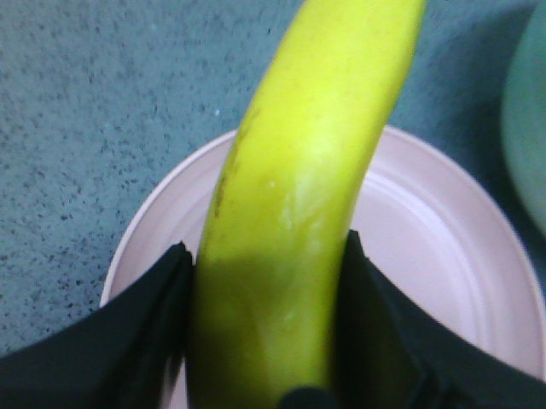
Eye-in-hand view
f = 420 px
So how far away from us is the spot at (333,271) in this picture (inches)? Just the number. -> 4.3
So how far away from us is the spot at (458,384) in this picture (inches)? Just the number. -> 2.5
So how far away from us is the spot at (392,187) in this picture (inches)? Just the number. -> 8.9
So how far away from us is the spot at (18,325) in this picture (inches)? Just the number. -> 7.6
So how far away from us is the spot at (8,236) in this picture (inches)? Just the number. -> 8.2
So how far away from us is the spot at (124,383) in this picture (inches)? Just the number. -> 2.7
